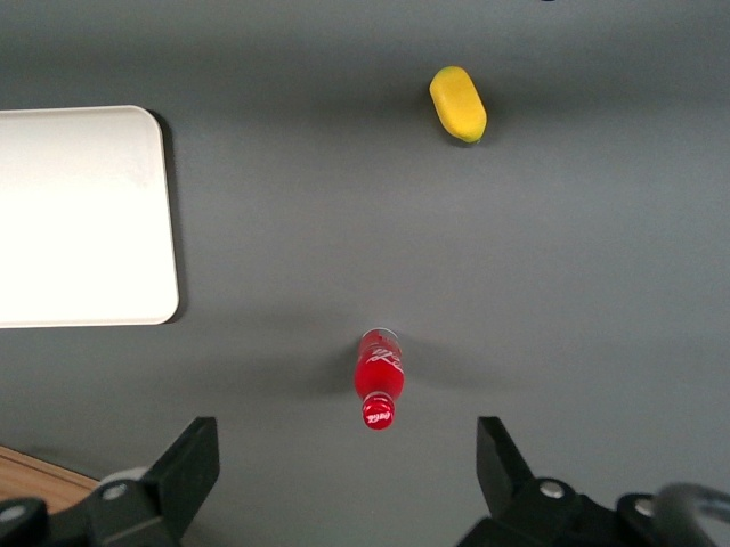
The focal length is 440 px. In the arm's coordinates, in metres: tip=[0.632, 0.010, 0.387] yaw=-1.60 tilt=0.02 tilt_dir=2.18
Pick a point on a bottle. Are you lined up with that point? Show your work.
Bottle: at (379, 370)
Where the gripper would land: (370, 271)
Gap right in the picture ≈ 0.010 m
Gap up in the picture ≈ -0.082 m
Picture right, in the arm's axes = (cos(yaw), sin(yaw)) = (cos(-1.60), sin(-1.60)) = (-0.029, -1.000)
Picture up, in the arm's axes = (-sin(yaw), cos(yaw)) = (1.000, -0.029)
Move = gap right * picture right + gap up * picture up = 0.010 * (-0.029, -1.000) + (-0.082) * (1.000, -0.029) = (-0.082, -0.008) m
Goal = tip + move = (0.632, 0.010) + (-0.082, -0.008) = (0.550, 0.002) m
Length of the move = sqrt((-0.082)^2 + (-0.008)^2) = 0.082 m
Lined up (within 0.02 m)? 0.082 >= 0.02, so no
